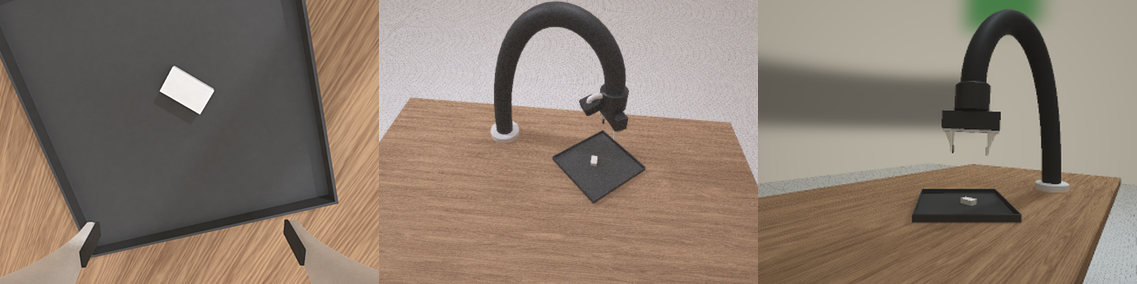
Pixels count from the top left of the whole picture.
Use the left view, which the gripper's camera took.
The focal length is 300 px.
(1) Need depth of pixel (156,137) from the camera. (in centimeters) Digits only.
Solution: 21.6
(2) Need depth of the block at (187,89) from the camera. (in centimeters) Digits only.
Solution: 19.4
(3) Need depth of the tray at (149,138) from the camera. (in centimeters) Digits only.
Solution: 21.7
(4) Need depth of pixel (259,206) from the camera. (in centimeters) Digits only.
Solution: 22.9
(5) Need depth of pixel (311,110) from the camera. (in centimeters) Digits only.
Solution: 20.5
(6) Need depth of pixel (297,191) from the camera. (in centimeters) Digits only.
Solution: 22.4
